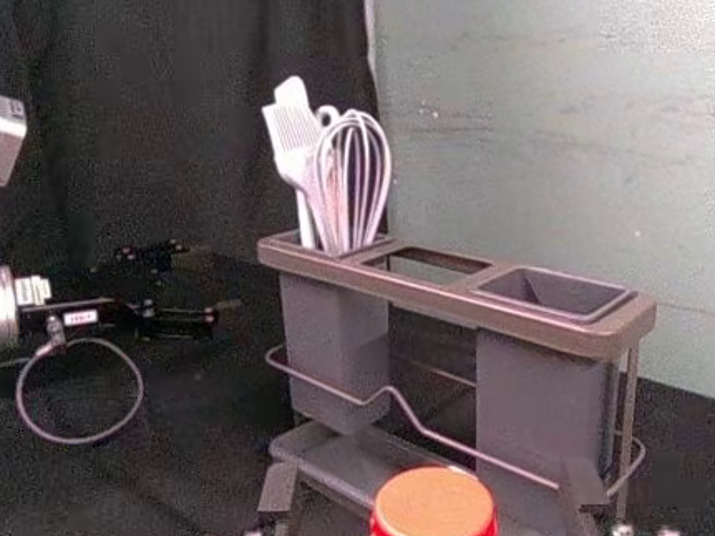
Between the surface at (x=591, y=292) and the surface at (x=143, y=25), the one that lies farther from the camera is the surface at (x=143, y=25).
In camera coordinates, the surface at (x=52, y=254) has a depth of 0.866 metres.
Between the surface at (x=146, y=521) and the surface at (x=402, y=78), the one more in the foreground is the surface at (x=146, y=521).
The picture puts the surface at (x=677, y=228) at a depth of 0.789 metres.
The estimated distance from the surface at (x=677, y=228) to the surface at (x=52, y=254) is 0.799 metres.
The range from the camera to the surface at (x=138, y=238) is 0.926 metres.
